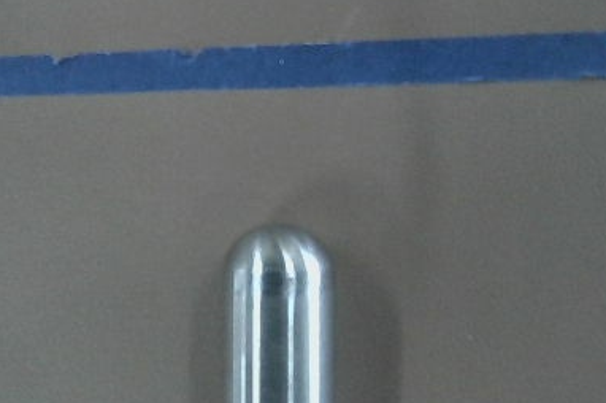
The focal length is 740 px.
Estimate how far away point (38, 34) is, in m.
0.18
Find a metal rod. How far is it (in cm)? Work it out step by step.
Pixel: (281, 276)
Edge pixels: (230, 394), (330, 394)
Size in the image = 330 − 230 = 100 px
Real size ≈ 2.3 cm
Depth = focal length × real size / size in the image = 740 × 2.3 / 100 = 17.0 cm
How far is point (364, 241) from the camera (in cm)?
16.8
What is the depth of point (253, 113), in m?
0.17
